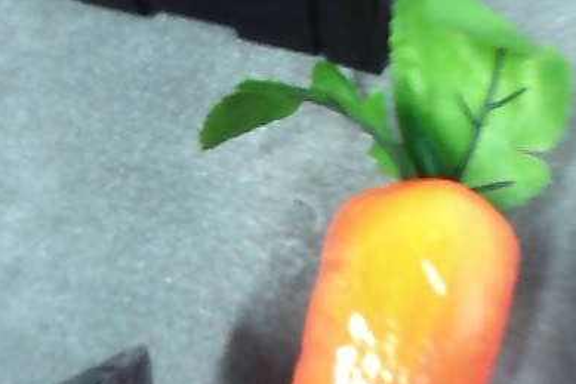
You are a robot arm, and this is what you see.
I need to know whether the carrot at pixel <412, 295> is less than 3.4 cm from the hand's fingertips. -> Yes.
